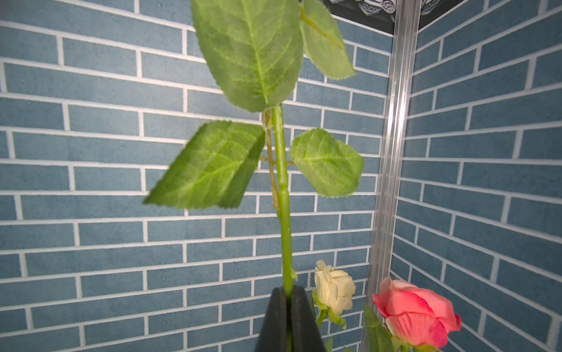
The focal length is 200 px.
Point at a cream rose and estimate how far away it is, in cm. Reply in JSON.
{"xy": [334, 282], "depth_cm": 27.9}
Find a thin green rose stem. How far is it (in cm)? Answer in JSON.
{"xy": [282, 169], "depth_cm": 8.2}
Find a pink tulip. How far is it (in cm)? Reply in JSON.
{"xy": [420, 317], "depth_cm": 19.0}
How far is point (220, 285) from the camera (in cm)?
38.6
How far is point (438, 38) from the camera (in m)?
0.374
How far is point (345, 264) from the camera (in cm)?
46.7
